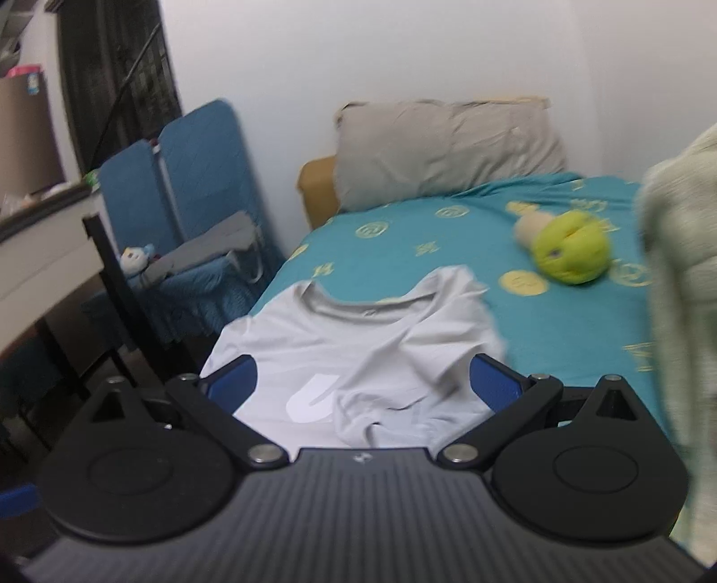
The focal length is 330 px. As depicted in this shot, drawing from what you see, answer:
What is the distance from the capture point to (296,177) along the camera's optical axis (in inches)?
45.68

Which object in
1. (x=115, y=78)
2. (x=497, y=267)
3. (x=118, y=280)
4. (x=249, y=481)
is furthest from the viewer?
(x=115, y=78)

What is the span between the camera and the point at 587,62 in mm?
815

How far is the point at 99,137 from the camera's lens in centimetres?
122.8

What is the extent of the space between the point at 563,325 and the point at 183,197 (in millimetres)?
1316

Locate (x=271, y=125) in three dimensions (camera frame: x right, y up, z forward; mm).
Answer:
(-341, 550, 1085)

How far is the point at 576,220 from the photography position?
1.403ft

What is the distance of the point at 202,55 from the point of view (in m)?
0.971

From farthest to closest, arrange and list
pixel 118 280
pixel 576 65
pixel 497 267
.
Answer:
pixel 576 65 → pixel 118 280 → pixel 497 267

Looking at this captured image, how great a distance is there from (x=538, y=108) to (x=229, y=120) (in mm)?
1066

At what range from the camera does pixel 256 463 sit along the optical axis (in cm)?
5.3

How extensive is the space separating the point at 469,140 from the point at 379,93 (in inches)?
14.79

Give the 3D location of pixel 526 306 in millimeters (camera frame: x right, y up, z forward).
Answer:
(213, -39, 405)

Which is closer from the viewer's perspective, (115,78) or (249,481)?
(249,481)

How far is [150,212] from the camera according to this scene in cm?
119.2

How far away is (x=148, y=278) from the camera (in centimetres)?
87.5

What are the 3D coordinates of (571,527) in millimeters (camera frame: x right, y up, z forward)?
(31, -38, 32)

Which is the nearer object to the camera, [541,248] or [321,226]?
[541,248]

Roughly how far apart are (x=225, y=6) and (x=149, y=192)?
32.69 inches

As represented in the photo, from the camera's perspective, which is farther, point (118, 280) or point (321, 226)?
point (321, 226)

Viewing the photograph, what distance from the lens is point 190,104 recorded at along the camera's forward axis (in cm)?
107.0

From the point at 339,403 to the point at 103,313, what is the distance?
3.738ft

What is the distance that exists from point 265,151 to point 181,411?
1.219 metres
